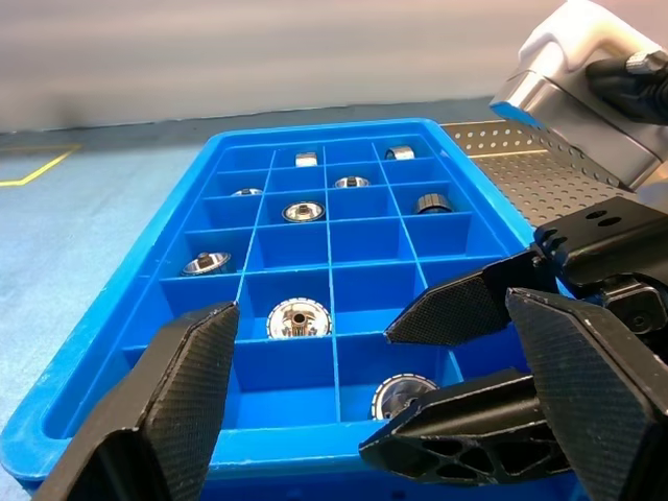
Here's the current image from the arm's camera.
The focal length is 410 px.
Is the camera closer to the surface at column 297, row 444 than to the surface at column 303, row 260?
yep

What's the range from the camera to the surface at column 574, row 62? Answer in centimetres. Number only.
10.5

From the camera, how far is the surface at column 54, row 142? Answer in centimetres. Number only.
59.3

For the log: distance between the surface at column 574, row 62 and the surface at column 181, row 366? Answer in centimetres. Number only.
11.8

Tell me which of the surface at column 181, row 366 and the surface at column 346, row 435 is more distant from the lens.
surface at column 346, row 435

i need the depth for the surface at column 166, row 361
Answer in centimetres. Number only.
7.0

The surface at column 166, row 361 and the surface at column 303, row 260: distance? Answer in centimetres. Number only.
22.0

